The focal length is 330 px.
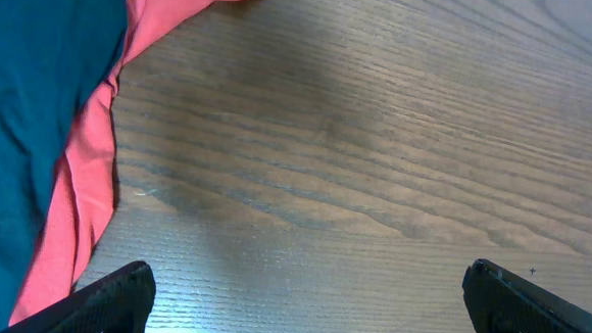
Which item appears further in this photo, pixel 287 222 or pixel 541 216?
pixel 541 216

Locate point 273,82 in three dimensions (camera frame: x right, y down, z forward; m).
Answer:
(-0.016, -0.060, 0.237)

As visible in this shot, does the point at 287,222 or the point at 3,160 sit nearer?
the point at 3,160

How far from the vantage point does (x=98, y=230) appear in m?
0.193

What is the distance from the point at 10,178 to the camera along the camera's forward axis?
0.550 ft

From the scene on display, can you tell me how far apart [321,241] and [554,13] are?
32.8 centimetres

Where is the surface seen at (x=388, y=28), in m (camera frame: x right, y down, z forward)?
(0.076, -0.114, 0.266)

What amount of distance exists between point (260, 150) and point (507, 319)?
0.177m

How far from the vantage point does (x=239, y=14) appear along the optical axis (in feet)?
0.778

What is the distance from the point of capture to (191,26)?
0.228m

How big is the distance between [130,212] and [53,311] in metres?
0.149

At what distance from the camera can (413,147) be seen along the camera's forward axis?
259 mm

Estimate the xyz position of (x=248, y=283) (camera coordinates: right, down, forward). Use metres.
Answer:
(-0.031, 0.076, 0.218)

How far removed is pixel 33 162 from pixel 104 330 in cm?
13.6

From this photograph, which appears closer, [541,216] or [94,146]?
[94,146]

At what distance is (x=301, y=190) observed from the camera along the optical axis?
0.233 metres

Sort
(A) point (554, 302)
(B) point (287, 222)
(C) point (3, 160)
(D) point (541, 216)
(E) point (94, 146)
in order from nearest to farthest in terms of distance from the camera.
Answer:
1. (A) point (554, 302)
2. (C) point (3, 160)
3. (E) point (94, 146)
4. (B) point (287, 222)
5. (D) point (541, 216)

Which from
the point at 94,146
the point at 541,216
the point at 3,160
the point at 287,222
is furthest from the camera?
the point at 541,216

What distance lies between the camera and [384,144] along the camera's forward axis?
0.253m

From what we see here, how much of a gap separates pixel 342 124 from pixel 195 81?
0.353ft

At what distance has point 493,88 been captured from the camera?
0.936ft

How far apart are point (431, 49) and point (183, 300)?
26.7 centimetres

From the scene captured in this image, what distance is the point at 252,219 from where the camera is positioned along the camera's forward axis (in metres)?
0.223
